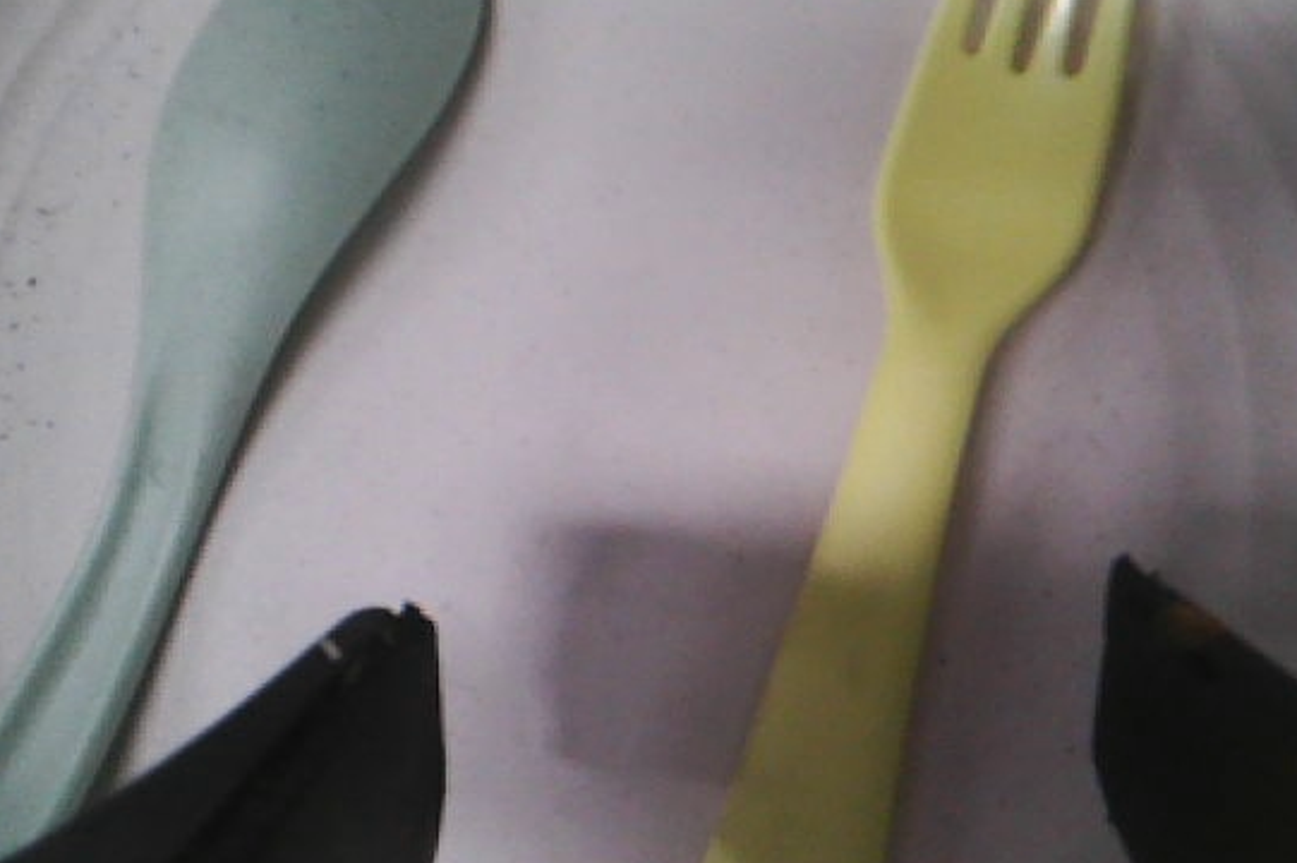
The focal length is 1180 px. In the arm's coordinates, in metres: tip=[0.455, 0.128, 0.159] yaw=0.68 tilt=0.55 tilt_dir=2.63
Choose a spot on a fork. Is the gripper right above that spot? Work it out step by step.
Fork: at (1003, 128)
Where the gripper would land: (805, 665)
Error right in the picture ~ 0.025 m
Error up in the picture ~ 0.062 m
Picture right, in the arm's axes = (cos(yaw), sin(yaw)) = (cos(0.68), sin(0.68)) = (0.778, 0.629)
Picture up, in the arm's axes = (-sin(yaw), cos(yaw)) = (-0.629, 0.778)
Move = error right * picture right + error up * picture up = 0.025 * (0.778, 0.629) + 0.062 * (-0.629, 0.778) = (-0.020, 0.064) m
Goal = tip + move = (0.455, 0.128) + (-0.020, 0.064) = (0.435, 0.192) m
Distance to move = sqrt((-0.020)**2 + 0.064**2) = 0.067 m
Lined up (within 0.02 m)? 0.067 >= 0.02, so no
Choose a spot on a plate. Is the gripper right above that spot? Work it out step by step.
Plate: at (557, 420)
Where the gripper would land: (805, 665)
Error right in the picture ~ -0.034 m
Error up in the picture ~ 0.030 m
Picture right, in the arm's axes = (cos(yaw), sin(yaw)) = (cos(0.68), sin(0.68)) = (0.778, 0.629)
Picture up, in the arm's axes = (-sin(yaw), cos(yaw)) = (-0.629, 0.778)
Move = error right * picture right + error up * picture up = -0.034 * (0.778, 0.629) + 0.030 * (-0.629, 0.778) = (-0.045, 0.002) m
Goal = tip + move = (0.455, 0.128) + (-0.045, 0.002) = (0.410, 0.130) m
Distance to move = sqrt((-0.045)**2 + 0.002**2) = 0.045 m
Lined up (within 0.02 m)? 0.045 >= 0.02, so no
